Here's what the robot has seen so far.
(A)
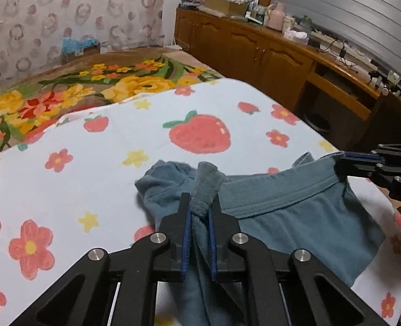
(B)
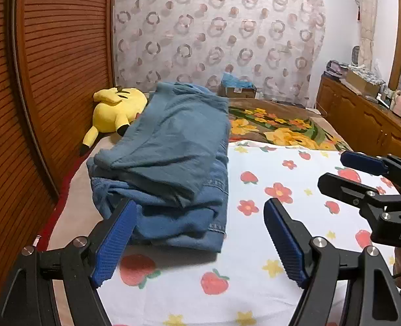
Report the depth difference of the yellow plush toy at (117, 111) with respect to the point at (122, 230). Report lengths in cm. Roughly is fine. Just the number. 72
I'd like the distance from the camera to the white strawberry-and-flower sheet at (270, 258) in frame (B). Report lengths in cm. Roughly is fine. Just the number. 23
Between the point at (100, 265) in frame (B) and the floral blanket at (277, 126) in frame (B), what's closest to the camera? point at (100, 265) in frame (B)
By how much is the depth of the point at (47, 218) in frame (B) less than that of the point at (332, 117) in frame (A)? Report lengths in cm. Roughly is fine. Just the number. 66
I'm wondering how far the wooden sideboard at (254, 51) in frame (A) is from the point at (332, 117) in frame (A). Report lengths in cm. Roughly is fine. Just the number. 74
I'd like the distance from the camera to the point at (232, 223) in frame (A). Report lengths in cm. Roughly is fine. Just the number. 9
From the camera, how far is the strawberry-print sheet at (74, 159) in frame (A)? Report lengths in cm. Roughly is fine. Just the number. 18
